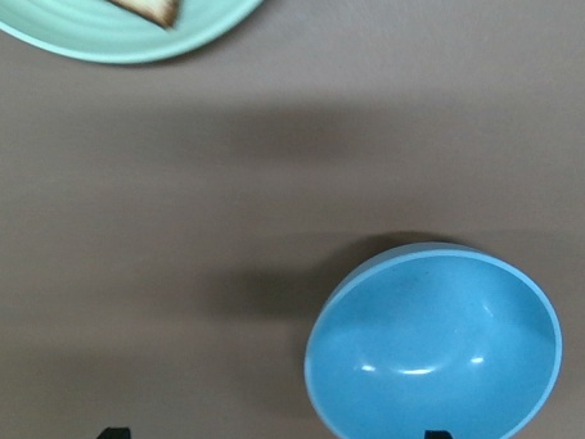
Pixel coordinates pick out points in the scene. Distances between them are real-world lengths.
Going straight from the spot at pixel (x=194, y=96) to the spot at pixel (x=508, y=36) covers 6 inches.
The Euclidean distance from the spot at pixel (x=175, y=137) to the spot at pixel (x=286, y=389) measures 7 inches.
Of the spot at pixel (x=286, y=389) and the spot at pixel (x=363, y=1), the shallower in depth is the spot at pixel (x=363, y=1).
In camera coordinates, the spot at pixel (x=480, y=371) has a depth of 11 inches.
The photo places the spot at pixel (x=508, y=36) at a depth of 10 inches.
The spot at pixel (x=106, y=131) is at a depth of 11 inches.
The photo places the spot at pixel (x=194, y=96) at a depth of 11 inches.
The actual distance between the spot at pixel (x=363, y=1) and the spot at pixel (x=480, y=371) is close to 9 inches.
